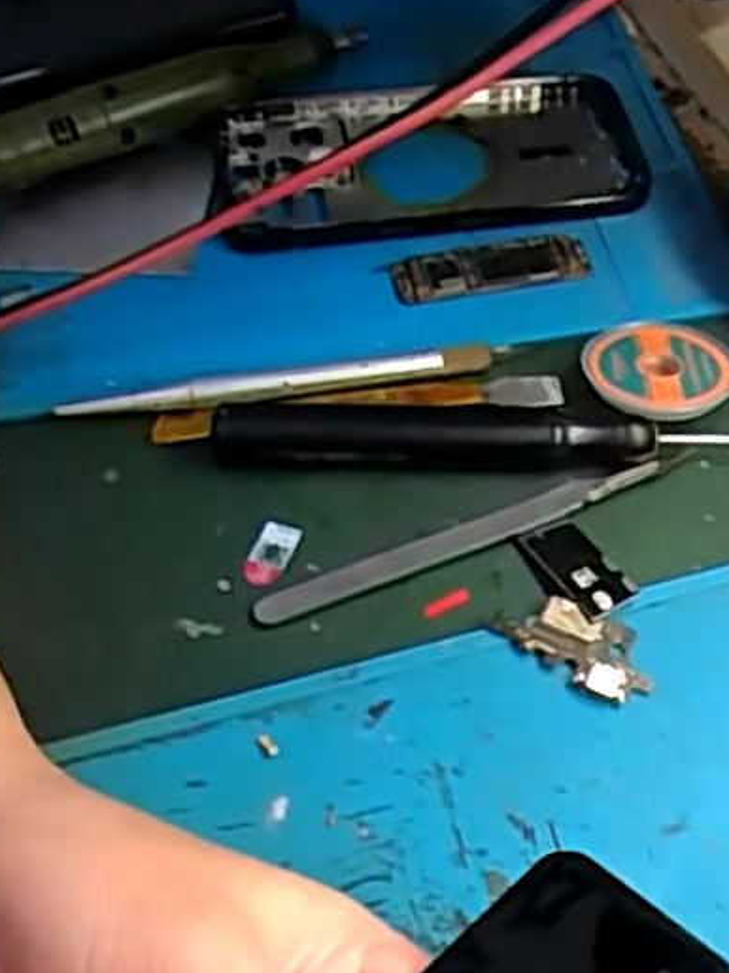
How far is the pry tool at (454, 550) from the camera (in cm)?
32.0
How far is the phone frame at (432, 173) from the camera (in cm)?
41.3
